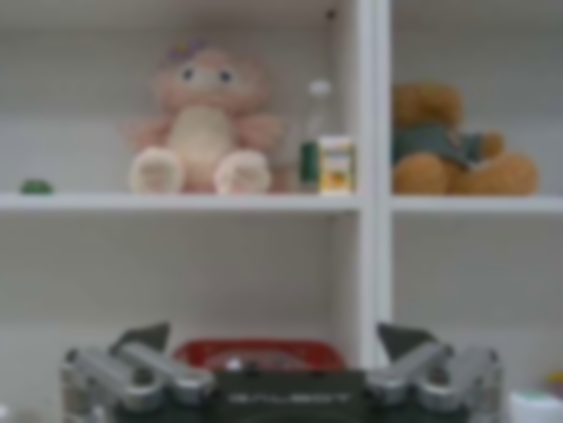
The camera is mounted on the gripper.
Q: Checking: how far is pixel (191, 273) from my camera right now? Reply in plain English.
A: Roughly 77.0 cm from the viewpoint.
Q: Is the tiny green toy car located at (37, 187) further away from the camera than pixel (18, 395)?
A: No.
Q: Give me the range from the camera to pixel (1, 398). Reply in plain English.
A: The camera is 73.1 cm from pixel (1, 398).
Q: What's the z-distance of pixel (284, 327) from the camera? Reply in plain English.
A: It's 77.4 cm away.
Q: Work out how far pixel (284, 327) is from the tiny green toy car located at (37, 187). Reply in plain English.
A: Around 45.5 cm, point to point.
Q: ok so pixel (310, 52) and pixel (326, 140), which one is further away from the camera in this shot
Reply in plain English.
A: Pixel (310, 52), I'd say.
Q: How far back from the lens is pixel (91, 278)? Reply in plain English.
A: The camera is 75.8 cm from pixel (91, 278).
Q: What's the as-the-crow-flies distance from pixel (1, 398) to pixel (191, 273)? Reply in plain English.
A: The distance is about 40.2 cm.
